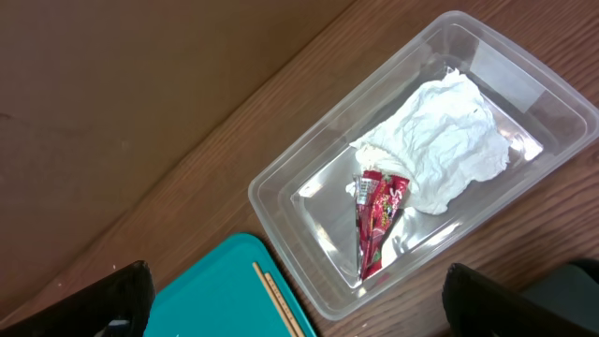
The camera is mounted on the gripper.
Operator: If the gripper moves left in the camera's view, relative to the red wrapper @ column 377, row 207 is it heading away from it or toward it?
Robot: Away from it.
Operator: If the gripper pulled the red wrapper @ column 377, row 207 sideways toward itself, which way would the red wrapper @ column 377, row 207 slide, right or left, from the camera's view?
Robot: Left.
